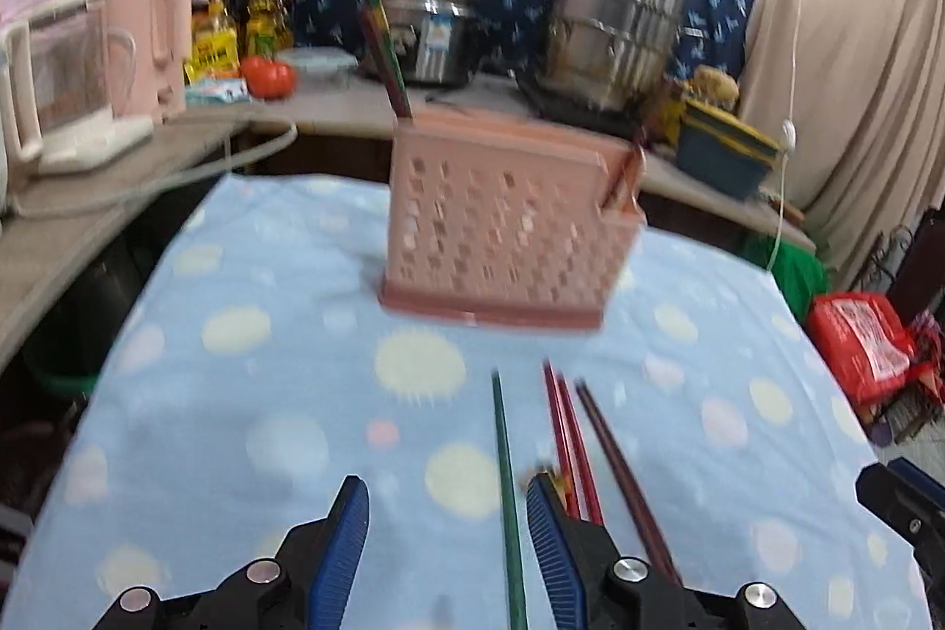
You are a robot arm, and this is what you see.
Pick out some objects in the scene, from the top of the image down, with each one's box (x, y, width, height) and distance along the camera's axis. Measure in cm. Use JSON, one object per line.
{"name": "red tomato", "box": [243, 57, 53, 43], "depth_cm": 61.6}
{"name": "pink plastic utensil holder", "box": [380, 107, 265, 224], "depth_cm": 28.8}

